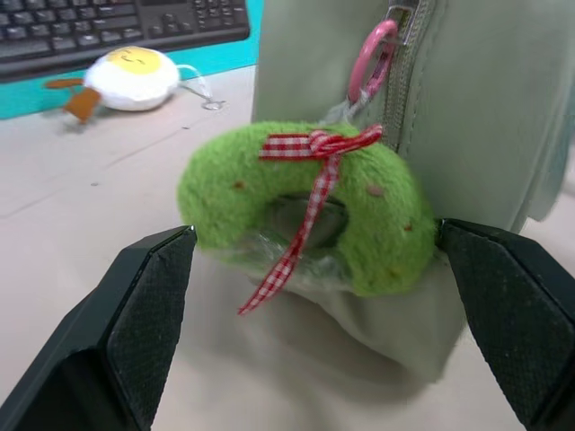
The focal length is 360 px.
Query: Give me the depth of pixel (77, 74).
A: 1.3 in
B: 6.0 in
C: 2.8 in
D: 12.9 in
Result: D: 12.9 in
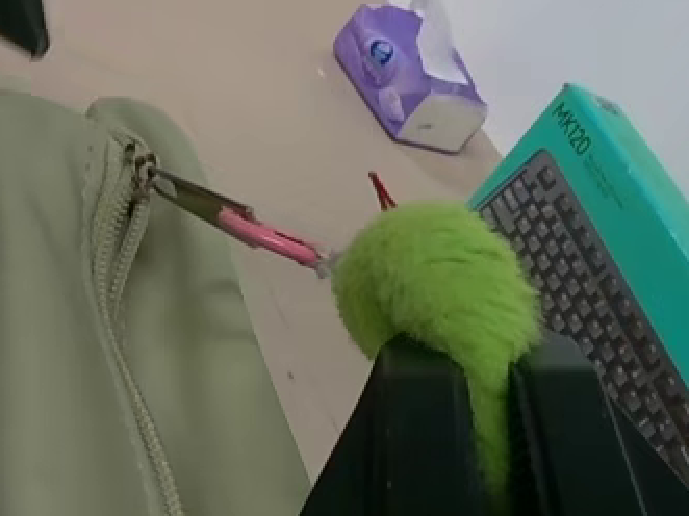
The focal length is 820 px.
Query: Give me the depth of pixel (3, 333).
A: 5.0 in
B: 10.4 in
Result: A: 5.0 in
